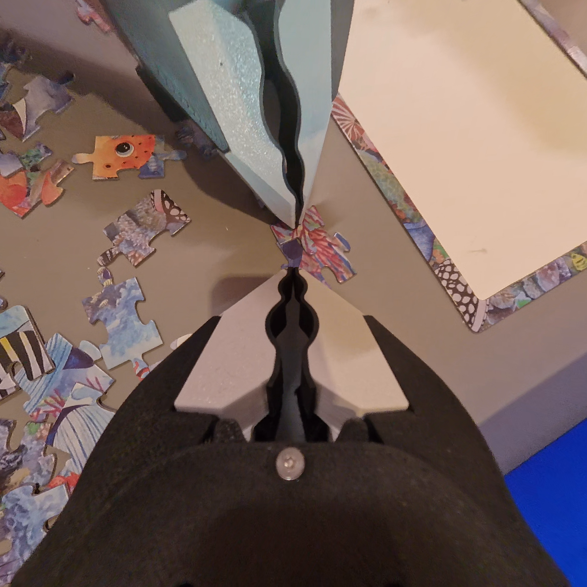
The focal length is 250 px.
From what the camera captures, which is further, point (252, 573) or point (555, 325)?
point (555, 325)

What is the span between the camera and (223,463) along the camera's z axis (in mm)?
49

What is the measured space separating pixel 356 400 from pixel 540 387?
6.50 inches

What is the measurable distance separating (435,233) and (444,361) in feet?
0.279

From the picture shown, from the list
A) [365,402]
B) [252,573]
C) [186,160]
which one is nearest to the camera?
[252,573]

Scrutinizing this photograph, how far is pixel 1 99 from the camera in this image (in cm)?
17.5

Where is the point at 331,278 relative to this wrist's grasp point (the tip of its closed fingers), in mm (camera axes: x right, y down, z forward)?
(24, 5, 10)

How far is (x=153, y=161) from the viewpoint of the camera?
0.172m

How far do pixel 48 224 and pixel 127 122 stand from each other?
90 millimetres

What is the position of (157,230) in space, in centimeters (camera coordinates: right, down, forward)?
(-9.0, -4.2, 16.3)

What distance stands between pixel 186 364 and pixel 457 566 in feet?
0.235

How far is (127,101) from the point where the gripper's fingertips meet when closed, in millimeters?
177

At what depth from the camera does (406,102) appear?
0.617 ft

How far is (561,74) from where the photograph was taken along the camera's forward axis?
0.648ft

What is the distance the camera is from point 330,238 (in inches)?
6.56

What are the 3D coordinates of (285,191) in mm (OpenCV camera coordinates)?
(-4, -54, 130)

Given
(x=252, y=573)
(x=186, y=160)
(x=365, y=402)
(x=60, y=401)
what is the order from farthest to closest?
(x=186, y=160)
(x=60, y=401)
(x=365, y=402)
(x=252, y=573)

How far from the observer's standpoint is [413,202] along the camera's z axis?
0.569 feet

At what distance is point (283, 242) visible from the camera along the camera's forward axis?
16.5 centimetres

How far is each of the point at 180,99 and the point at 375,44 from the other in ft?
0.659

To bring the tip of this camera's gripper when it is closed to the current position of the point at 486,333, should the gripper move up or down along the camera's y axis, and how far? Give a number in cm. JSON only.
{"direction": "down", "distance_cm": 4.1}

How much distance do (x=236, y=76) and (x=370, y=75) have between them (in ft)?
0.514

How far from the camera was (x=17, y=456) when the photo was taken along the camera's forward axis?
135mm

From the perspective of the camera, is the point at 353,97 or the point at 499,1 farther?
the point at 499,1

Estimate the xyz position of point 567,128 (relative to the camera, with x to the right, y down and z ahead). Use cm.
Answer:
(21.0, -12.6, 18.8)

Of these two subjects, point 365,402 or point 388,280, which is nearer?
point 365,402

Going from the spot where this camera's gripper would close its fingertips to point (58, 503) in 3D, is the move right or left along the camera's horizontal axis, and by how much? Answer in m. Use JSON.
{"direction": "left", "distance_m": 0.126}
